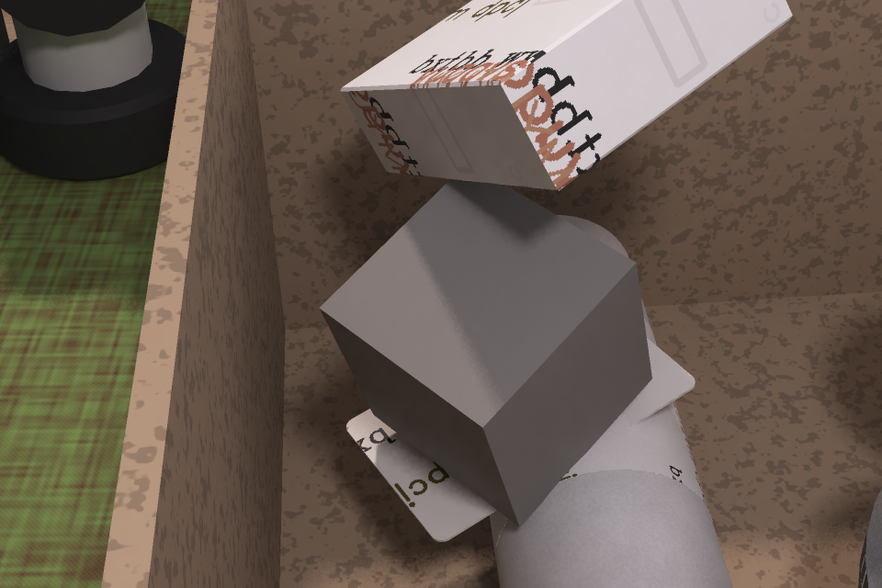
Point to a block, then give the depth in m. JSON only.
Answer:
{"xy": [494, 340], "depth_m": 0.305}

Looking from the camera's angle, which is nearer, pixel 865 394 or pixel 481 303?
pixel 481 303

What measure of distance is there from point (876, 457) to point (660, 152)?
0.123 meters

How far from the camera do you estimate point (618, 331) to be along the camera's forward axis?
0.322 metres

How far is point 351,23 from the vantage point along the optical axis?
40.5cm

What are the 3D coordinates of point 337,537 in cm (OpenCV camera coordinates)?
(-3.2, 7.5, 40.2)

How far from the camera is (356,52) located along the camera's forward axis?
411 mm

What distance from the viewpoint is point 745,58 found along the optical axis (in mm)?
424

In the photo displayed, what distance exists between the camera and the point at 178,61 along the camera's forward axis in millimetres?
573

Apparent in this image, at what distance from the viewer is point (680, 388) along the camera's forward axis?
36.1cm

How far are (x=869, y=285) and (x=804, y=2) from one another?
0.411 ft

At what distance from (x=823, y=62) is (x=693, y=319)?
0.105 m

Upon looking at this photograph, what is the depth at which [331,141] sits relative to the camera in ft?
1.413

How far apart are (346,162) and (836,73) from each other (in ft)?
0.538

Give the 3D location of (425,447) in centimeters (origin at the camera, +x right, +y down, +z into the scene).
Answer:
(-0.4, 4.1, 34.9)

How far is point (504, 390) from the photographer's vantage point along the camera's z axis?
0.297 metres

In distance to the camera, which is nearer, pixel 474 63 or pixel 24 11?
pixel 474 63

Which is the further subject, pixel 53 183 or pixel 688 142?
pixel 53 183
